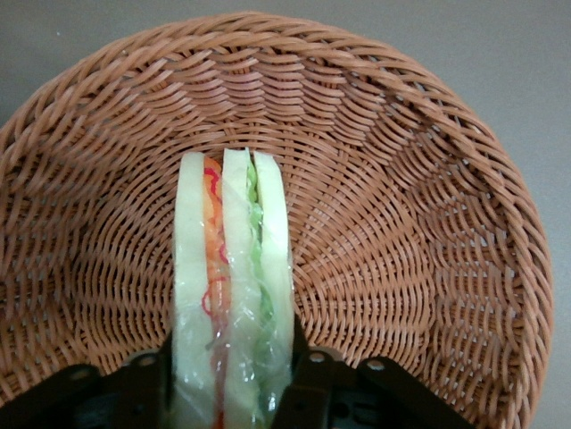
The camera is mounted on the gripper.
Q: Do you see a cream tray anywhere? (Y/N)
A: N
